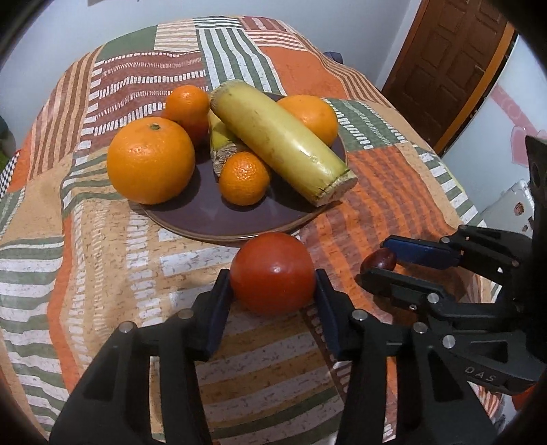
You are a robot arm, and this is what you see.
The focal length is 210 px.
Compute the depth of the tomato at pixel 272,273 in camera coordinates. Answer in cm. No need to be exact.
Around 9 centimeters.
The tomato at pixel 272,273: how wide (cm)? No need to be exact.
Around 4 centimeters.
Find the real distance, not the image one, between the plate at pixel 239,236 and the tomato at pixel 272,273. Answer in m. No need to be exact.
Around 0.04 meters.
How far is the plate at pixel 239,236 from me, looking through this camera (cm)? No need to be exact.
Around 13 centimeters.
